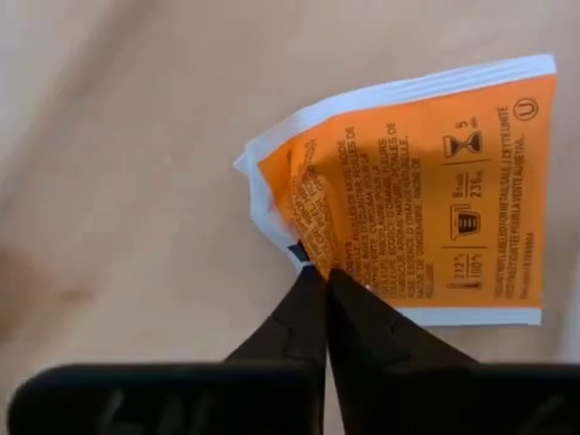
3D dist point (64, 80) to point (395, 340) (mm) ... 113
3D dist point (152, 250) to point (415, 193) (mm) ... 74
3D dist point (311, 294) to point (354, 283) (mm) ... 12
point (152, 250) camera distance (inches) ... 4.5
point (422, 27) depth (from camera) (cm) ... 9.2
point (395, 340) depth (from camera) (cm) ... 6.6
